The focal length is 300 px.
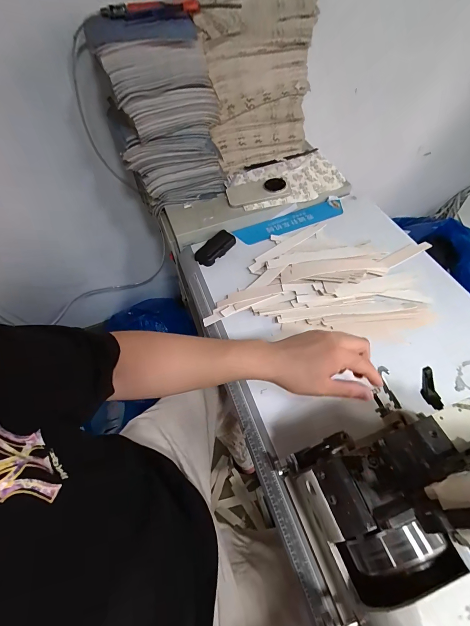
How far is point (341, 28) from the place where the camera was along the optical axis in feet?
2.279

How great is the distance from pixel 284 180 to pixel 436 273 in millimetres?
426

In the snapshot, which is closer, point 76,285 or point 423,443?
point 423,443

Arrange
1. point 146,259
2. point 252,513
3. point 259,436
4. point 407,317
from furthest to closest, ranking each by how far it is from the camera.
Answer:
point 146,259 > point 252,513 > point 407,317 > point 259,436

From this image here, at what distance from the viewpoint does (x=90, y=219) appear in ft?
3.432

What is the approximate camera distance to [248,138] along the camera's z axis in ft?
2.477

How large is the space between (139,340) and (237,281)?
32.7cm

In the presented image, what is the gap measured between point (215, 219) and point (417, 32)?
0.826m

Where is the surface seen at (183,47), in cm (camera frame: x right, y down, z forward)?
(-9.5, -48.9, 54.4)

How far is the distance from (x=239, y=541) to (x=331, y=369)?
397 millimetres

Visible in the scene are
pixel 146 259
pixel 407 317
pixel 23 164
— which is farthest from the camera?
pixel 146 259

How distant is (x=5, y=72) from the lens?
0.631 m

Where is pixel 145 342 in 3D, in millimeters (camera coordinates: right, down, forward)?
(-115, 38, 380)

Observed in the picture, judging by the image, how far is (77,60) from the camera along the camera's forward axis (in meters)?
0.620

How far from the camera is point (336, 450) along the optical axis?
34.9 centimetres

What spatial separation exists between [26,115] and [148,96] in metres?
0.398

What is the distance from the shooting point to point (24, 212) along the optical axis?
3.361ft

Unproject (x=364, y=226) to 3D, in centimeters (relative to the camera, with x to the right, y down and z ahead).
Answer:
(30.5, -20.4, 69.7)

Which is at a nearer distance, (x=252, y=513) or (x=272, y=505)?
(x=272, y=505)

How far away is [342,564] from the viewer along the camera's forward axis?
1.081ft

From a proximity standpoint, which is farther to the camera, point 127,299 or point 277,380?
point 127,299

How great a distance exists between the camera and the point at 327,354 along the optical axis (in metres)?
0.357

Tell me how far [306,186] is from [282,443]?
624mm
